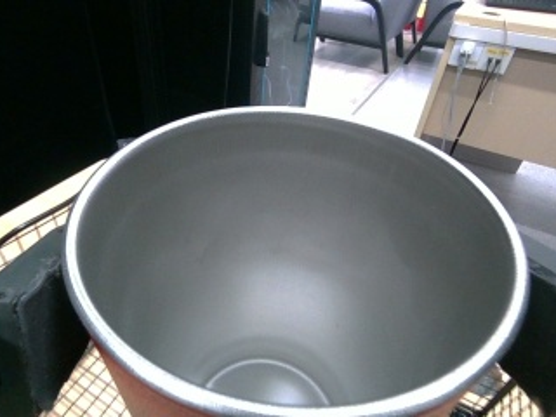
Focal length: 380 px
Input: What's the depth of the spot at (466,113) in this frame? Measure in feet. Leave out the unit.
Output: 4.5
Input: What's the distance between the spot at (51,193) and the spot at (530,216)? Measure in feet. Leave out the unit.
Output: 6.0
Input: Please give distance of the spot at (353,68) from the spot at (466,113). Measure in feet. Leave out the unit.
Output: 5.9
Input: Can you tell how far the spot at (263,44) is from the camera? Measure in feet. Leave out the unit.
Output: 4.4
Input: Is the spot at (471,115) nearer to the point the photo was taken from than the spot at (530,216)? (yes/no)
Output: Yes.
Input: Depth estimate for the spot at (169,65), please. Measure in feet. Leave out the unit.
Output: 4.5
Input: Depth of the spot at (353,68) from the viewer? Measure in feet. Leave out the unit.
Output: 9.9
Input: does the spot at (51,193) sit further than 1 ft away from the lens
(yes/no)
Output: Yes.
